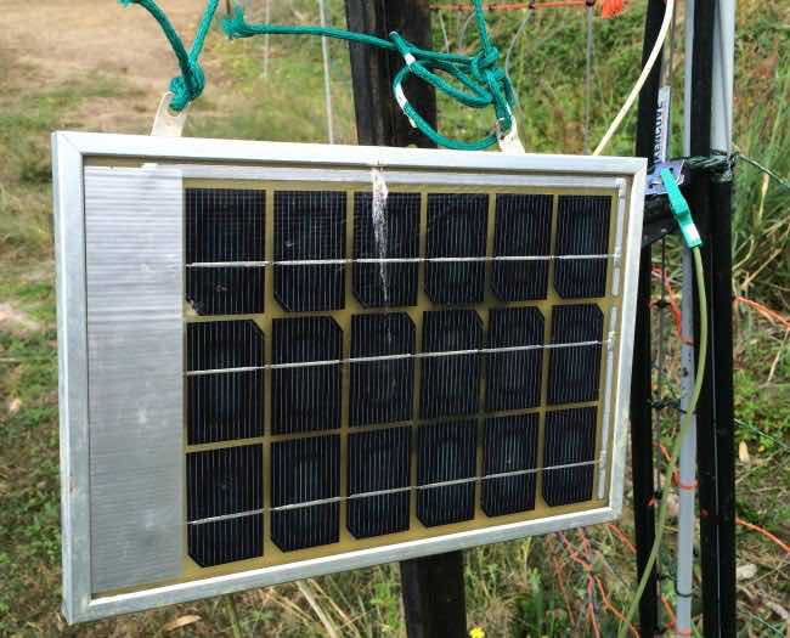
How long is the white label tag seen at column 662, row 124 in millimeters? Number only.
Answer: 46
depth of the brushed aluminum strip seen at column 133, row 372
[millimeters] Number only.
Answer: 559
Can you estimate how wide the brushed aluminum strip seen at column 133, row 372 actually is in millimeters? Number only.
Answer: 41
Judging from the image, how far is the white label tag seen at column 662, row 124 from the aluminum panel frame seen at column 248, row 162 in millimeters? Number only.
Answer: 309
Could a parallel gripper set to 210 millimetres close around the solar panel seen at column 332, row 357? Reply YES or NO.
Answer: NO
How wide is the white label tag seen at column 662, row 124, for grasping purposes in millimeters? Number only.
Answer: 8
Would the aluminum panel frame seen at column 248, row 162 go between two walls 100 millimetres apart? Reply YES or NO.
Answer: NO
Which sits further from the lens, the aluminum panel frame seen at column 248, row 162 or the white label tag seen at column 662, row 124?
Answer: white label tag
